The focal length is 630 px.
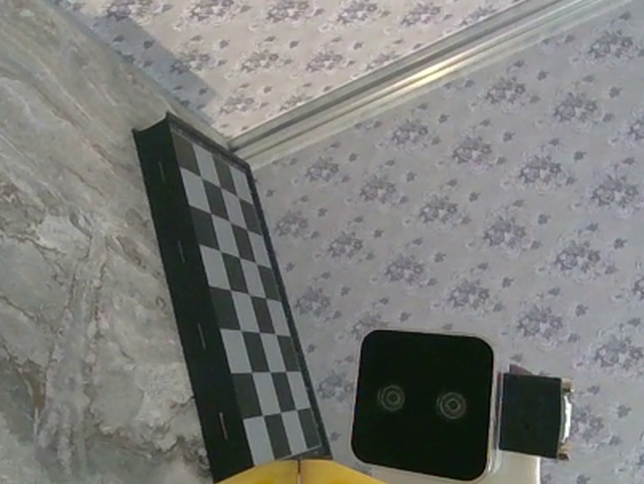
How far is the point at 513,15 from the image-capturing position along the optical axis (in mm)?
808

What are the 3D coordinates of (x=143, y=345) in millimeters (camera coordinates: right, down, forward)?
(-144, 83, 494)

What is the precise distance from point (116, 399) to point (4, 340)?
10.2 cm

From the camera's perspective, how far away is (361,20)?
29.55 inches

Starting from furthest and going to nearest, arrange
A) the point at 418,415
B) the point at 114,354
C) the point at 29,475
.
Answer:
the point at 114,354 → the point at 29,475 → the point at 418,415

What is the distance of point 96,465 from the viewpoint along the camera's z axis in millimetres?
398

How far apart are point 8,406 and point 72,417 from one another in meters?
0.051

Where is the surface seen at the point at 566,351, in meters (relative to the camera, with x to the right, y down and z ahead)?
(0.261, 0.118, 0.689)

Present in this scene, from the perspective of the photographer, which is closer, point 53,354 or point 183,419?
point 53,354

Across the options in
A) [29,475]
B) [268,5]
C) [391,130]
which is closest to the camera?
[29,475]

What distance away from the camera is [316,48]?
0.773 m

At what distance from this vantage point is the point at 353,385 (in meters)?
0.754

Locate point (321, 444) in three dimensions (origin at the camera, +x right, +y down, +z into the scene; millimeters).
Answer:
(-1, 212, 652)

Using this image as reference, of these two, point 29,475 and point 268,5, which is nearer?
point 29,475

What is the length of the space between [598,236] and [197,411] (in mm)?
474

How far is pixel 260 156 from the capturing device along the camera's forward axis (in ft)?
2.900

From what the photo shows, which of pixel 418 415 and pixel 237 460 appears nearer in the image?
pixel 418 415

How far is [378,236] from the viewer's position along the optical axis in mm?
796

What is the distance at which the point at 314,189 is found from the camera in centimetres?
84.6

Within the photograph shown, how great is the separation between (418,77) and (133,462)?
600 millimetres

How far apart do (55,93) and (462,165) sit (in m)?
0.483

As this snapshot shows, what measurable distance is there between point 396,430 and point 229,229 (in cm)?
47.6

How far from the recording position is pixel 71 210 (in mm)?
472
